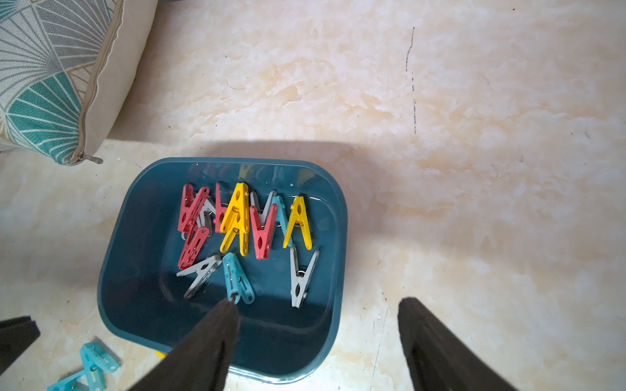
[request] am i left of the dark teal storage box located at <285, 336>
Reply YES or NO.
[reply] NO
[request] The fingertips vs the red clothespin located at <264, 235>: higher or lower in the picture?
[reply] lower
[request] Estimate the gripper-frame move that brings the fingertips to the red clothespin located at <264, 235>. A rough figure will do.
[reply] 5 centimetres left, 5 centimetres down, 13 centimetres forward
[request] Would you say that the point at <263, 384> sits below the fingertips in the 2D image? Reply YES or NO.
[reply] YES
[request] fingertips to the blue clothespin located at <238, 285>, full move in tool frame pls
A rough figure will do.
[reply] 8 centimetres left, 10 centimetres down, 10 centimetres forward
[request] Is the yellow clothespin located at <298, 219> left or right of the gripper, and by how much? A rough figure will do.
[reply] 2 centimetres left
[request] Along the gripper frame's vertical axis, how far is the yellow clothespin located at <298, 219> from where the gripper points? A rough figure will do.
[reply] 4 centimetres down
